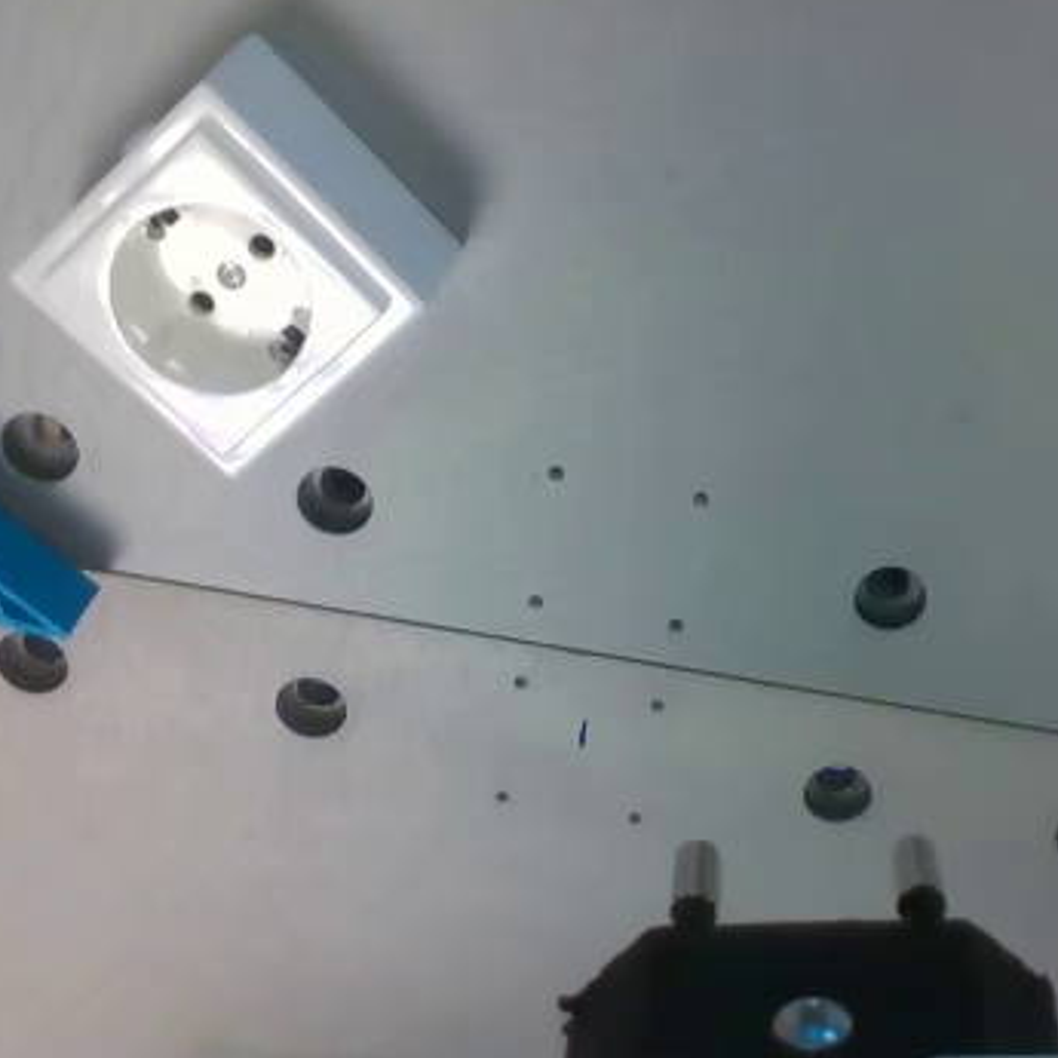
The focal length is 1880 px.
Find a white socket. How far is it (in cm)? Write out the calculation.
Pixel: (249, 256)
Endpoints: (121, 377), (362, 145)
Apparent span = sqrt((362 - 121)^2 + (377 - 145)^2) = 335 px
Physical span ≈ 7.1 cm
Depth = focal length * physical span / apparent span = 1880 * 7.1 / 335 = 39.8 cm
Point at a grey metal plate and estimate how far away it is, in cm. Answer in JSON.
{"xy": [897, 197], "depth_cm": 42.4}
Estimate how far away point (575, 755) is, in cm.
49.0
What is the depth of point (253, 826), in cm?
50.0
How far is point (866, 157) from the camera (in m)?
0.42
